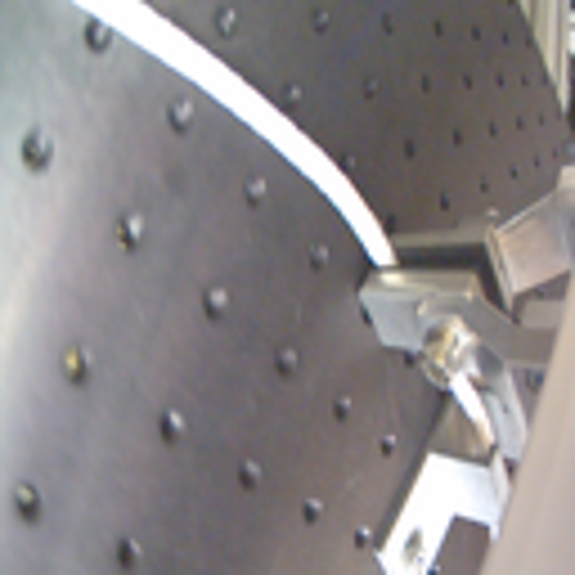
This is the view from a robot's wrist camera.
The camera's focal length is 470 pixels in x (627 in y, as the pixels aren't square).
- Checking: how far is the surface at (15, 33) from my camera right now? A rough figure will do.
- 3 in
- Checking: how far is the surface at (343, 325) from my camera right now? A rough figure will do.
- 6 in
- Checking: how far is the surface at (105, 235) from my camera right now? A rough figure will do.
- 4 in
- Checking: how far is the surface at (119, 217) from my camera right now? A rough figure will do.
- 4 in
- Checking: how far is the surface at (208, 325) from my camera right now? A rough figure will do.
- 4 in
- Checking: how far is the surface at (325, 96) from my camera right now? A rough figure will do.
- 5 in
